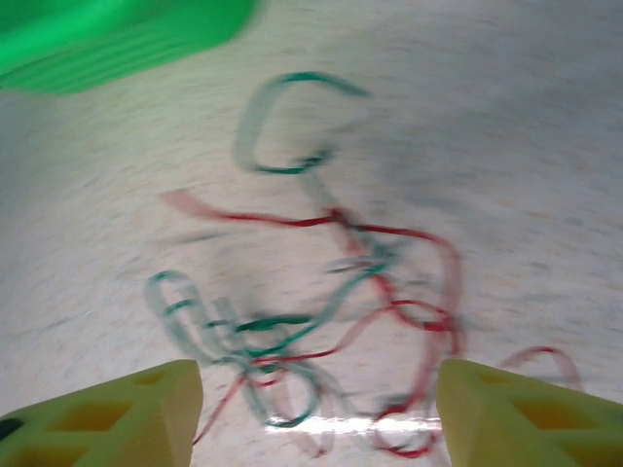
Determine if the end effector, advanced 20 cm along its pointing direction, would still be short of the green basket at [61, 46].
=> no
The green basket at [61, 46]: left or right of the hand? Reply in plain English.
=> The answer is left.
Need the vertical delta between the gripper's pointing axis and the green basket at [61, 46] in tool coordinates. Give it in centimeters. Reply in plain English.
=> The green basket at [61, 46] is 7.4 cm up.
